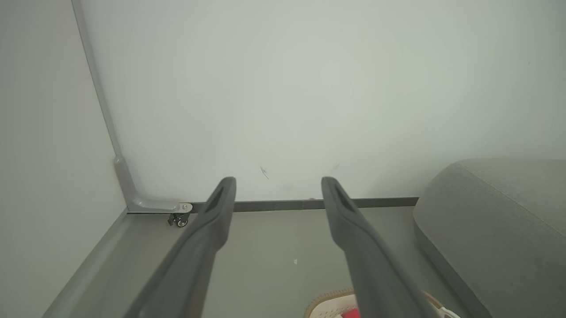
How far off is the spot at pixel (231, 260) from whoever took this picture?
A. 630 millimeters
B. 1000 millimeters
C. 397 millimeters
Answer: A
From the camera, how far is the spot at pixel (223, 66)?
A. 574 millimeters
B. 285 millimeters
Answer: A
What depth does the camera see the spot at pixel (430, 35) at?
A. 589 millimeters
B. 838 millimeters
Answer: A
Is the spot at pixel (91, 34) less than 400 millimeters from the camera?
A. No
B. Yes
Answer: A
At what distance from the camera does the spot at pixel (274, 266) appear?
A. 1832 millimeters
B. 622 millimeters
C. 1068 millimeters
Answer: B
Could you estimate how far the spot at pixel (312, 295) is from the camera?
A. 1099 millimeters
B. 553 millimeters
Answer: B
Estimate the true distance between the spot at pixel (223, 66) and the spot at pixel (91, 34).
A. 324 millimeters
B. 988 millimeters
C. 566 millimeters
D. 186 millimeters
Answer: A
